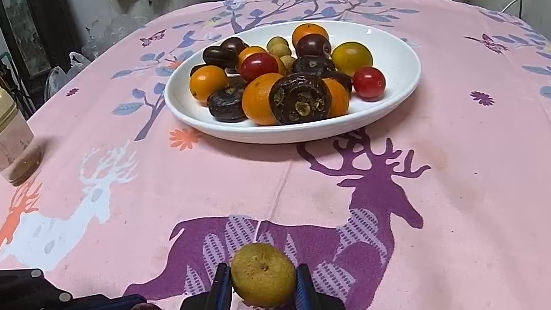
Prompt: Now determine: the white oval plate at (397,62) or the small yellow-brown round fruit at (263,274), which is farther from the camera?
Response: the white oval plate

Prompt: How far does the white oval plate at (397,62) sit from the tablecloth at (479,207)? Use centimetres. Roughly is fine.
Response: 18 cm

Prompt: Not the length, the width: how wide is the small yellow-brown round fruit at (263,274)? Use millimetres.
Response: 25 mm

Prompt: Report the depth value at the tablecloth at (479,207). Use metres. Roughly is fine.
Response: 0.16 m

